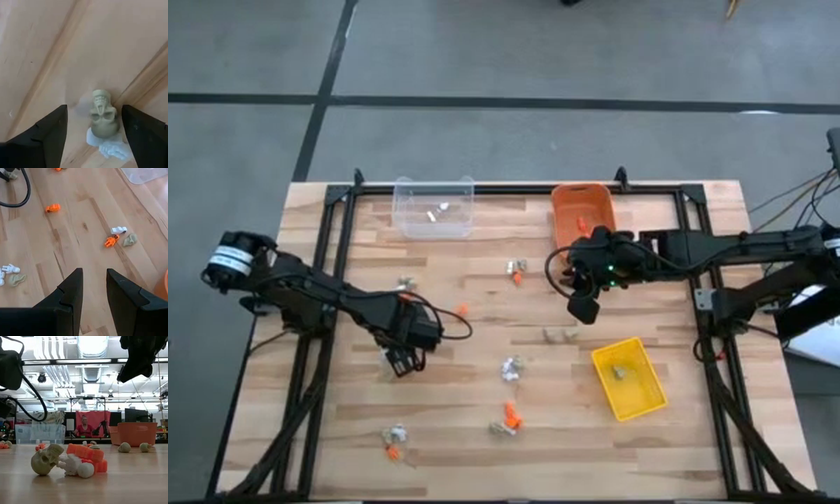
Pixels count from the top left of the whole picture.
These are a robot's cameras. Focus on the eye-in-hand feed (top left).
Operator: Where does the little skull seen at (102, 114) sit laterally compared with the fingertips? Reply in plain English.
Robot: Should be 0.4 cm to the right.
